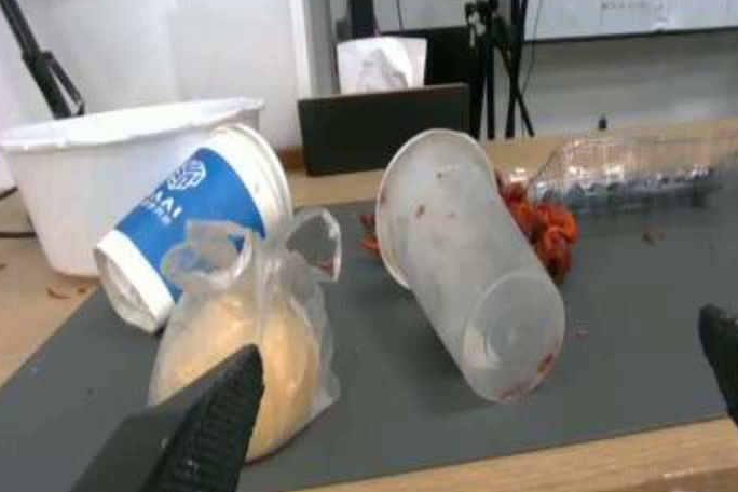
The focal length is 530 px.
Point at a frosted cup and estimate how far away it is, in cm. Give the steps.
Position in the image: (453, 245)
Opposite edges: (415, 294), (524, 237)
Apparent size = √((524 − 415)² + (294 − 237)²) = 123 px
Actual size ≈ 6.6 cm
Depth = focal length × actual size / apparent size = 530 × 6.6 / 123 = 28.4 cm
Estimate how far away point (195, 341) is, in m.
0.232
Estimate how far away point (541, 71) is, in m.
2.749
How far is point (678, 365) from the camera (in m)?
0.286
